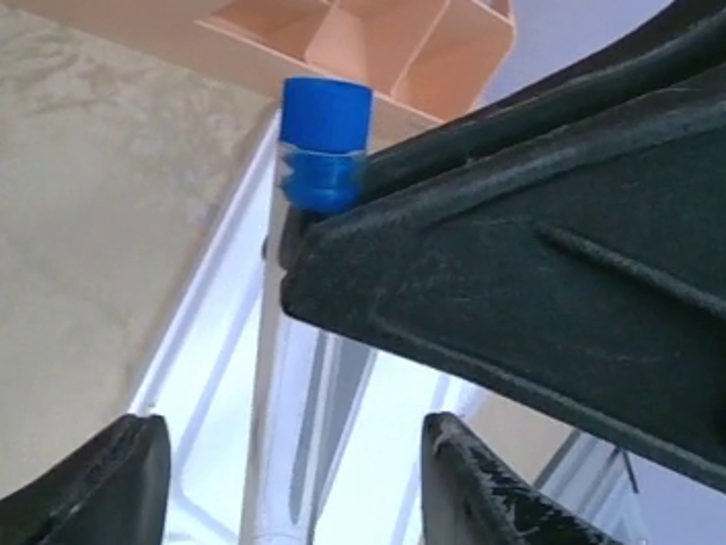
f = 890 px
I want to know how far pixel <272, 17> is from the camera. about 473 millimeters
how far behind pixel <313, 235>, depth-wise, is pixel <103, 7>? about 284 millimeters
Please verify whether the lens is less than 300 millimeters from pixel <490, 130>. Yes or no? yes
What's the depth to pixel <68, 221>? about 394 millimeters
